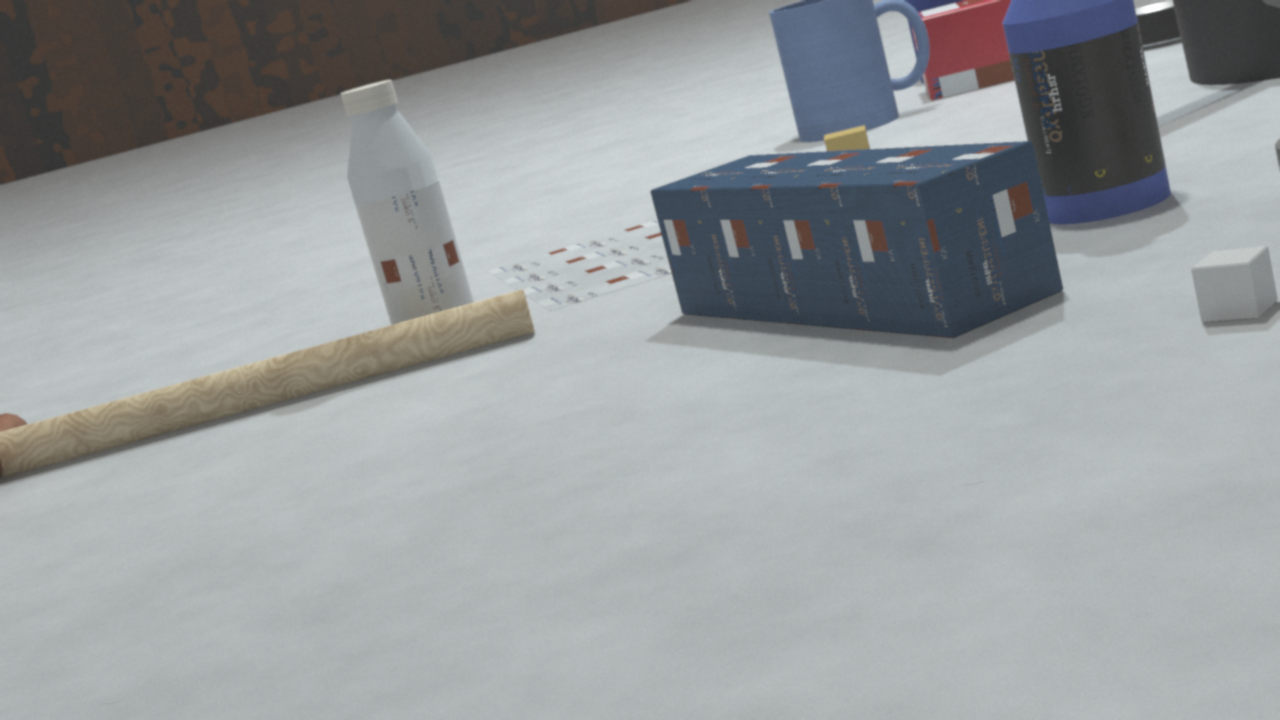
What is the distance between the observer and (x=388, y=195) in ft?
3.397

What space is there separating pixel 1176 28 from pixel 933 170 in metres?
0.778

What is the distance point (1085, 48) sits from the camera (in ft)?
2.983

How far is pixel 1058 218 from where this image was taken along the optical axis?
0.946 metres

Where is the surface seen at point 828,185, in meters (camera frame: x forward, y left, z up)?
(0.823, -0.085, 0.079)

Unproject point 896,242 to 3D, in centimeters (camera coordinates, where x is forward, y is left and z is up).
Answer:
(79.4, -11.1, 5.1)

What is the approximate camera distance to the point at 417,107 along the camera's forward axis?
319.4 centimetres

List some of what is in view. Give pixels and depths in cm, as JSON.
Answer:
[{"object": "box", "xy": [863, 238], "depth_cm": 81.3}, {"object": "block", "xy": [847, 140], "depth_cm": 135.2}]

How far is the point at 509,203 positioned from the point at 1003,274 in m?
0.861

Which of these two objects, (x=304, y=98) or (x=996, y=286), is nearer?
(x=996, y=286)

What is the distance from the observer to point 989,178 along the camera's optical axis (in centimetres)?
78.7

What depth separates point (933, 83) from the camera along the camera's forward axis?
153.1 centimetres

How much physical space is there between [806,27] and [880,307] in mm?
673

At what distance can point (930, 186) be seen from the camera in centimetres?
77.1

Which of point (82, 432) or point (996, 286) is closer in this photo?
point (996, 286)

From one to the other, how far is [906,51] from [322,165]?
2.991 feet

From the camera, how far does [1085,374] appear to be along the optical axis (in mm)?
685
